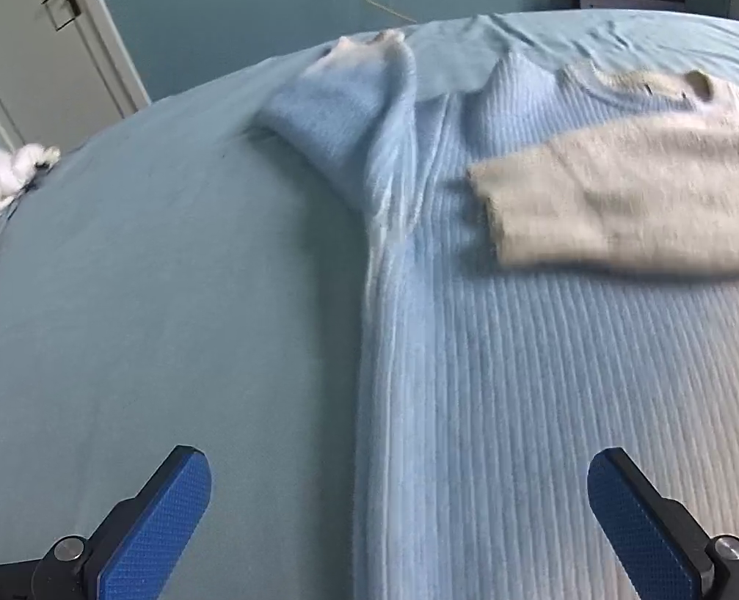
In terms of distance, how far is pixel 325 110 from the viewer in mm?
463

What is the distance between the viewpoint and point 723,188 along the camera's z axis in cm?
27.9

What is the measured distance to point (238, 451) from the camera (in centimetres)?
25.2

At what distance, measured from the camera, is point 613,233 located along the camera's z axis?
266 mm

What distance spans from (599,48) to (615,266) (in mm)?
460

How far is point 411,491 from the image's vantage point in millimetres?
200

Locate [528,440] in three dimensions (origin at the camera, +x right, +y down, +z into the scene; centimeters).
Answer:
(7.9, 7.0, 20.9)

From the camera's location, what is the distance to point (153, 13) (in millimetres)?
1366

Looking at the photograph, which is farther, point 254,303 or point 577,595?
point 254,303

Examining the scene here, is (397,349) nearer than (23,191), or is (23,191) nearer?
(397,349)

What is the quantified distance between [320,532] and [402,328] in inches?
4.77

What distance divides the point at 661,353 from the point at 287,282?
0.847 feet

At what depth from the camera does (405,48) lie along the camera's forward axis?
0.577m

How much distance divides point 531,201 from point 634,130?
14.5cm

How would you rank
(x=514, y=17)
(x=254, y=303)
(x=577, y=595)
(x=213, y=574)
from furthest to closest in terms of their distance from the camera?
(x=514, y=17)
(x=254, y=303)
(x=213, y=574)
(x=577, y=595)

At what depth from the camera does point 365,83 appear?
0.504 meters

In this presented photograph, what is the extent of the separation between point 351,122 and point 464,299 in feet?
0.799

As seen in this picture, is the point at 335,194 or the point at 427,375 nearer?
the point at 427,375

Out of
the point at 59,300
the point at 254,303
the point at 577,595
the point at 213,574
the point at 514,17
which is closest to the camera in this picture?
the point at 577,595

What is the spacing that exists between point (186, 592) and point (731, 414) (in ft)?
1.044

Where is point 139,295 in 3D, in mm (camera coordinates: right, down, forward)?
(-208, -5, 372)

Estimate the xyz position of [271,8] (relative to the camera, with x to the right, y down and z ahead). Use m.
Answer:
(-0.374, -1.065, 1.384)

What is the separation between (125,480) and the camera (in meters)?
0.255
